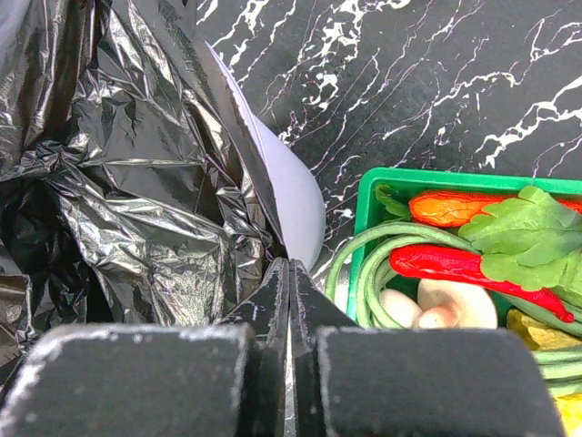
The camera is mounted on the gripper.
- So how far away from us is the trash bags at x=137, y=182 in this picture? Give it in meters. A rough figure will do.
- 0.20 m
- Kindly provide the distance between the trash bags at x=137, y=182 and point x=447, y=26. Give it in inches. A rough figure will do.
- 14 in
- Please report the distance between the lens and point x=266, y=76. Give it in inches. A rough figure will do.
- 17 in
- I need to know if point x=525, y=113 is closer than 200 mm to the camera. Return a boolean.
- false
